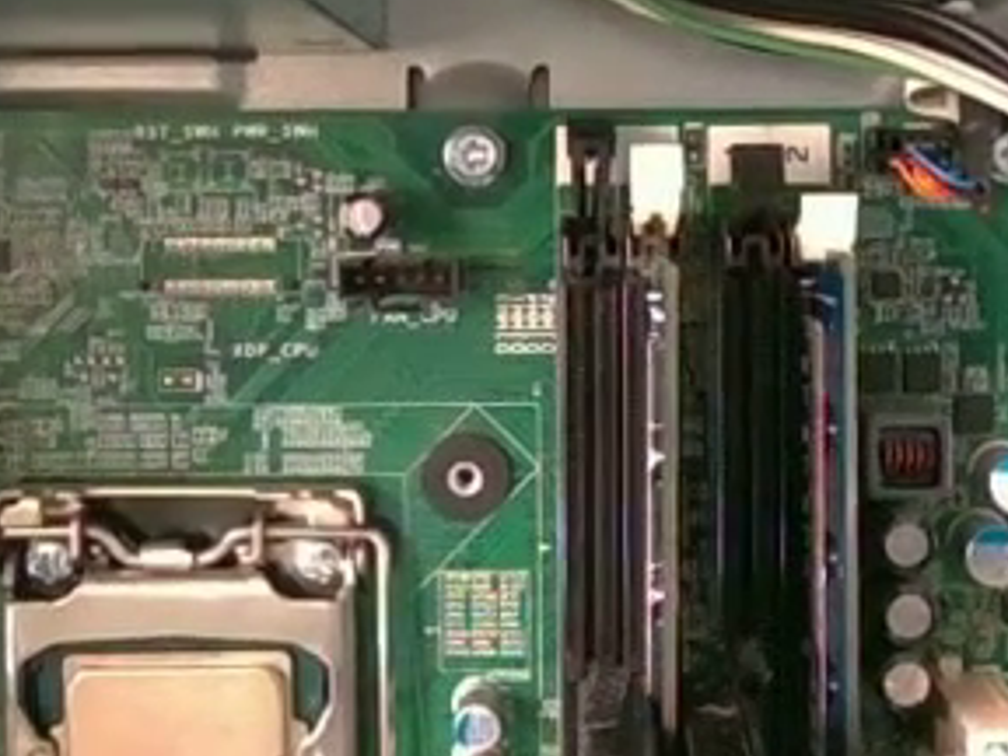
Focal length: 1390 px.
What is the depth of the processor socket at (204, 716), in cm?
18.2
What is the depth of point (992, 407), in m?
0.19
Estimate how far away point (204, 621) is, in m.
0.18
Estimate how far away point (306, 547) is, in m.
0.18
